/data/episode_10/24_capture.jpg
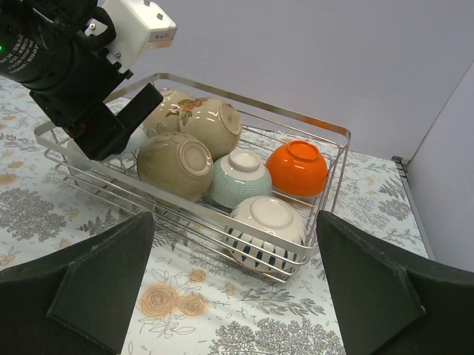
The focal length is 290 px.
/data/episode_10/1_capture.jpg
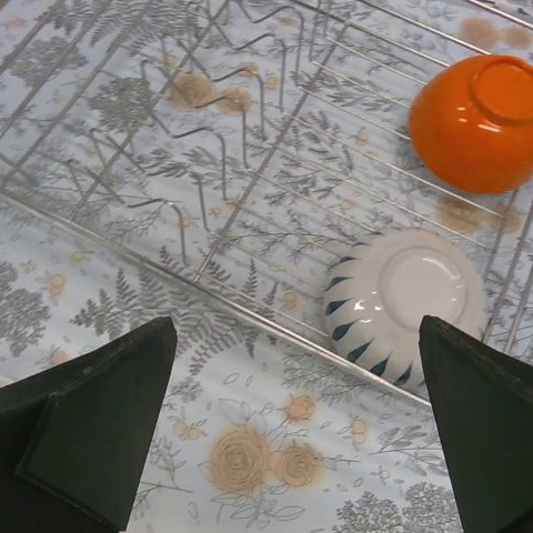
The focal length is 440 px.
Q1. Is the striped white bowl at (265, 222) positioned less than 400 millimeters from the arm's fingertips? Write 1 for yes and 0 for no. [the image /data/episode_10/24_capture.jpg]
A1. 1

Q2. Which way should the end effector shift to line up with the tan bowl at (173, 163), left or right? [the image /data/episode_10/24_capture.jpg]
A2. left

